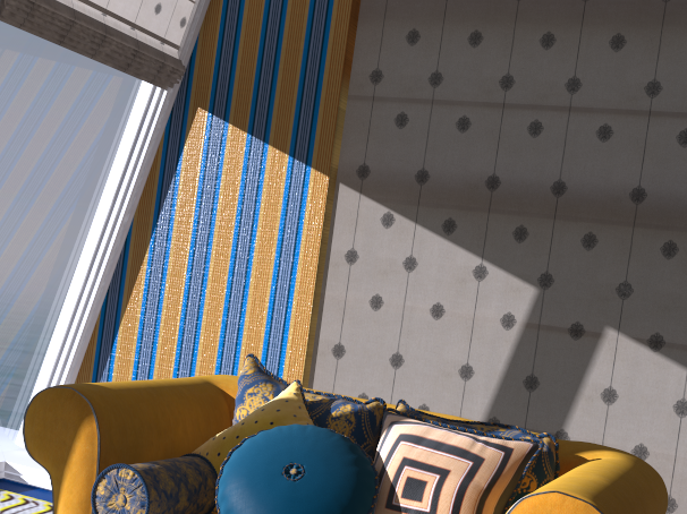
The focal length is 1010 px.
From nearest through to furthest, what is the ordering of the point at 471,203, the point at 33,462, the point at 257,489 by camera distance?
1. the point at 257,489
2. the point at 471,203
3. the point at 33,462

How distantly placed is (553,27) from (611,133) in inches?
22.5

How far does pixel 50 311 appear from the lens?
29697 mm

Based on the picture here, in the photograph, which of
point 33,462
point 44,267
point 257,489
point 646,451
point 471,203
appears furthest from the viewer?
point 44,267

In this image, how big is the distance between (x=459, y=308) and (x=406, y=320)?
0.27 metres

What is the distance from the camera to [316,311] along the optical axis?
16.7 ft

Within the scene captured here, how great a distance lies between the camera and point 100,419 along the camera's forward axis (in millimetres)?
3011

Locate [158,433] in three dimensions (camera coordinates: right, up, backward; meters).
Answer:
(-0.61, -0.58, -3.25)

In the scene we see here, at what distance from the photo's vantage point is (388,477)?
2.94m

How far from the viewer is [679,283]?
4423mm

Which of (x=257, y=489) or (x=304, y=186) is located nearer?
(x=257, y=489)

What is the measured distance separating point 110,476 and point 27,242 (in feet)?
90.1

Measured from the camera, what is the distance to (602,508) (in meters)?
2.41

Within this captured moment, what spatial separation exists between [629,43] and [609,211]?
2.48 feet

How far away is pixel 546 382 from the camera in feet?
15.1

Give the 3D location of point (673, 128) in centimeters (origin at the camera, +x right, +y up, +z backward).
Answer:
(145, 56, -448)

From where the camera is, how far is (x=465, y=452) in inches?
117

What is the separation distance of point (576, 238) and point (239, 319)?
5.73 feet

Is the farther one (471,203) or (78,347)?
(78,347)

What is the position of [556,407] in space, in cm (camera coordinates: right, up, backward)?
(97, -68, -458)

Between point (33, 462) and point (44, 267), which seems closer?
point (33, 462)

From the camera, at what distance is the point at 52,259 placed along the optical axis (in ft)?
96.9

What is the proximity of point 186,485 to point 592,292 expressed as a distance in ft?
7.44
